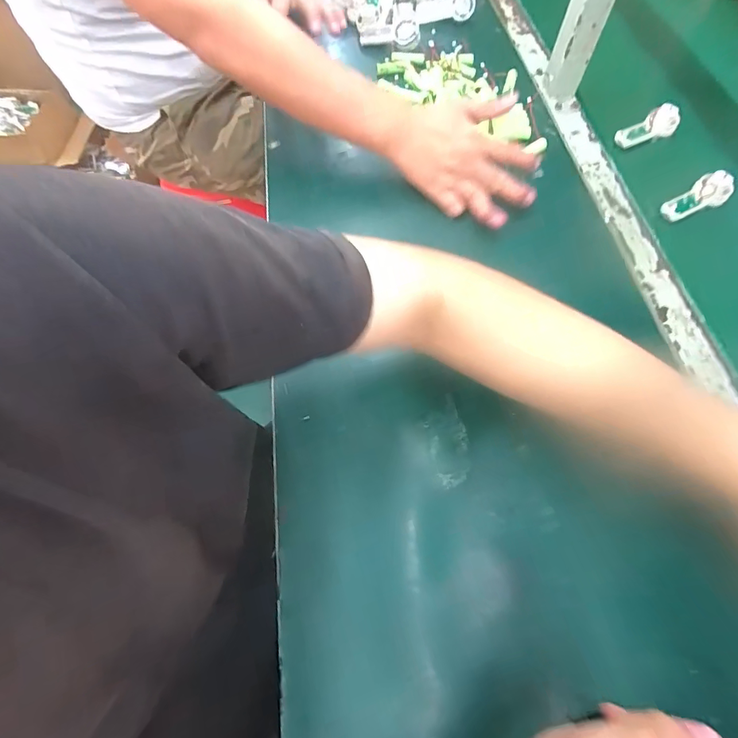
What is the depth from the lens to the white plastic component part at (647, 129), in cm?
54.7
